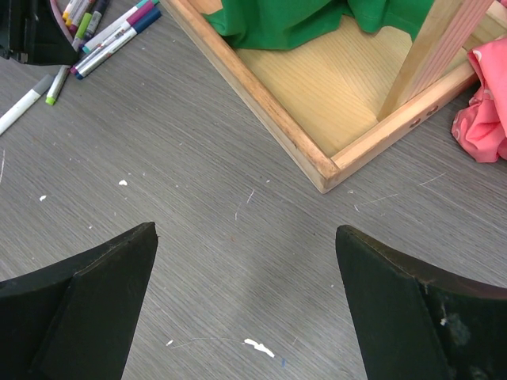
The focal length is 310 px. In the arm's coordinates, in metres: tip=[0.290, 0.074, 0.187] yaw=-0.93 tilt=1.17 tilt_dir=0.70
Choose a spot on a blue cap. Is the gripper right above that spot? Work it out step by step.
Blue cap: at (152, 16)
Where the gripper would land: (268, 260)
Offset right in the picture: about -0.147 m
Offset up in the picture: about 0.317 m
Picture right, in the arm's axes = (cos(yaw), sin(yaw)) = (cos(-0.93), sin(-0.93)) = (0.598, -0.802)
Picture up, in the arm's axes = (-sin(yaw), cos(yaw)) = (0.802, 0.598)
Move = offset right * picture right + offset up * picture up = -0.147 * (0.598, -0.802) + 0.317 * (0.802, 0.598) = (0.166, 0.307) m
Target = tip + move = (0.290, 0.074) + (0.166, 0.307) = (0.456, 0.381) m
Length of the move = sqrt(0.166^2 + 0.307^2) = 0.349 m
Lined up (within 0.02 m)? 0.349 >= 0.02, so no
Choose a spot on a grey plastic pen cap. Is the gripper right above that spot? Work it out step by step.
Grey plastic pen cap: at (43, 86)
Where the gripper would land: (268, 260)
Offset right in the picture: about -0.300 m
Offset up in the picture: about 0.231 m
Picture right, in the arm's axes = (cos(yaw), sin(yaw)) = (cos(-0.93), sin(-0.93)) = (0.598, -0.802)
Picture up, in the arm's axes = (-sin(yaw), cos(yaw)) = (0.802, 0.598)
Move = offset right * picture right + offset up * picture up = -0.300 * (0.598, -0.802) + 0.231 * (0.802, 0.598) = (0.006, 0.379) m
Target = tip + move = (0.290, 0.074) + (0.006, 0.379) = (0.296, 0.453) m
Length of the move = sqrt(0.006^2 + 0.379^2) = 0.379 m
Lined up (within 0.02 m)? 0.379 >= 0.02, so no
